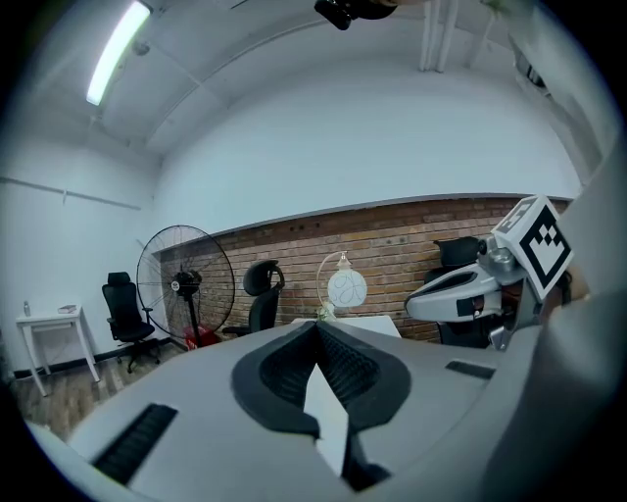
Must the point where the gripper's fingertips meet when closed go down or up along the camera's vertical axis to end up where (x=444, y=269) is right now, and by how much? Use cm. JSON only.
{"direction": "down", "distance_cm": 5.4}

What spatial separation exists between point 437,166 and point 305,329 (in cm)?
112.4

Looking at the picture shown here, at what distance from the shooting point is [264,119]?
102.5cm

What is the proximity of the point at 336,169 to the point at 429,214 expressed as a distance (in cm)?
68.2

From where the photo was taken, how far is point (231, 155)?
109.3cm

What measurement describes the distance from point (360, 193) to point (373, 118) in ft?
2.01

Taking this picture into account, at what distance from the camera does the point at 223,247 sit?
1226 millimetres

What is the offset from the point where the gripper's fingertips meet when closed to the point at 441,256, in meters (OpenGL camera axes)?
(0.622, 0.019, -0.514)

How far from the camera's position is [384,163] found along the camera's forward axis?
0.78m

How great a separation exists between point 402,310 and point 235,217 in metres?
1.36

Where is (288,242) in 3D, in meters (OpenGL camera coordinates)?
(-0.215, 0.052, -1.064)

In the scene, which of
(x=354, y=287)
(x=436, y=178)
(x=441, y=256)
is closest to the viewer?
(x=354, y=287)

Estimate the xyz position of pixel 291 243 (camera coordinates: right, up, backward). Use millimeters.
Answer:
(-192, 45, -1058)

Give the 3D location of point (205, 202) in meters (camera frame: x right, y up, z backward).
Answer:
(-1.057, 0.445, -1.154)

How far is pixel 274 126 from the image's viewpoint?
0.99m

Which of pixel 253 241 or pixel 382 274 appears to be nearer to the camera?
pixel 382 274

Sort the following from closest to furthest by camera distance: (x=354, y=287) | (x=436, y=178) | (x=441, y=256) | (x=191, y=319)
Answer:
(x=354, y=287) < (x=441, y=256) < (x=436, y=178) < (x=191, y=319)

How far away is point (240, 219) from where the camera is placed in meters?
1.02

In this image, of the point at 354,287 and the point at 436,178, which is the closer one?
the point at 354,287

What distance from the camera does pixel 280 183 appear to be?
945 mm

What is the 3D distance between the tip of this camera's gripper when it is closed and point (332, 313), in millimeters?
791

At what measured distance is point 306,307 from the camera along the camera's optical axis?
100.3cm

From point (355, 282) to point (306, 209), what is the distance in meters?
0.60

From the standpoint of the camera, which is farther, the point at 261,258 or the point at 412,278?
the point at 261,258

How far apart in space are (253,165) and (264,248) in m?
0.67

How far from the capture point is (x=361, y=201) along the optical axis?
0.81 m

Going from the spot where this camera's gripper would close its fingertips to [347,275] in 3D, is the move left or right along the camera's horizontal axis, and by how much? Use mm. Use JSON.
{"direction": "right", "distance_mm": 87}
